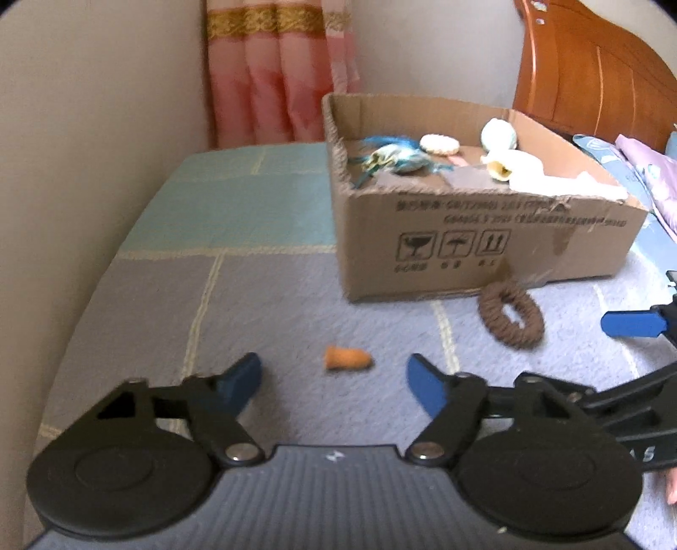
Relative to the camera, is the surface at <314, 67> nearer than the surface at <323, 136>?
Yes
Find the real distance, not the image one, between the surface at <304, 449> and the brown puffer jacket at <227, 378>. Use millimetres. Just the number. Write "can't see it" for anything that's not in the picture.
can't see it
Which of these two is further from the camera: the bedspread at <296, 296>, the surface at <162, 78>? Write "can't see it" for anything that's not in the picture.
surface at <162, 78>
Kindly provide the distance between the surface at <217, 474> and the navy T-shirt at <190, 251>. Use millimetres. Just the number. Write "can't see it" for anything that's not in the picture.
can't see it
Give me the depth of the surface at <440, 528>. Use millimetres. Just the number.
38
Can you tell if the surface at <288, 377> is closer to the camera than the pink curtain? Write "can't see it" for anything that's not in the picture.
Yes
